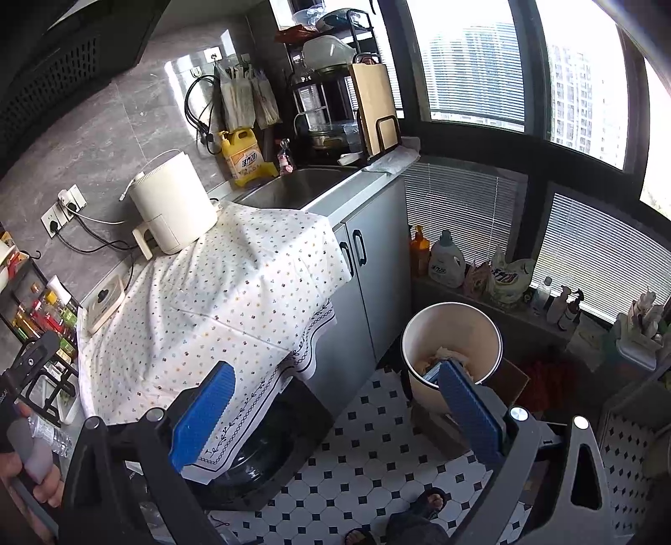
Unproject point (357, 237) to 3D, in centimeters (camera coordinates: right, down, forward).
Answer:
(6.3, -14.1, 72.0)

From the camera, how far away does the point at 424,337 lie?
668 millimetres

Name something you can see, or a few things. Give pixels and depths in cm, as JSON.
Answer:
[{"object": "tiled floor", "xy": [369, 469], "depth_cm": 91.8}, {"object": "trash bin", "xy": [451, 344], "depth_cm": 69.7}]

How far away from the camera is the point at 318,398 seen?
2.883 ft

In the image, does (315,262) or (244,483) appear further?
(244,483)

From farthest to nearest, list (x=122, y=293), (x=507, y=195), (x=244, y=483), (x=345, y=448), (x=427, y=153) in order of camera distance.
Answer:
(x=345, y=448)
(x=427, y=153)
(x=507, y=195)
(x=244, y=483)
(x=122, y=293)

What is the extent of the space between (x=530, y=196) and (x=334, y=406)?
1.107 metres

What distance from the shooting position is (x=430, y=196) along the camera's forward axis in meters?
0.942

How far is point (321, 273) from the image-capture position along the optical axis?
1.968ft

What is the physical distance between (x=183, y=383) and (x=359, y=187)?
2.065 ft

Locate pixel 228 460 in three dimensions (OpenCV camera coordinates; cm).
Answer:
(-27.5, 44.5, 51.3)

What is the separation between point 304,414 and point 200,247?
65.4 centimetres

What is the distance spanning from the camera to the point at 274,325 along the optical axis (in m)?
0.525

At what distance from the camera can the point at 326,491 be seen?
87.8 cm

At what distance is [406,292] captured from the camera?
45.08 inches

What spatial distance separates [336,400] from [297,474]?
1.424ft

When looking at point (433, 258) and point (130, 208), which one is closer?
point (130, 208)

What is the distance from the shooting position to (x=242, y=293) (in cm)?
46.5
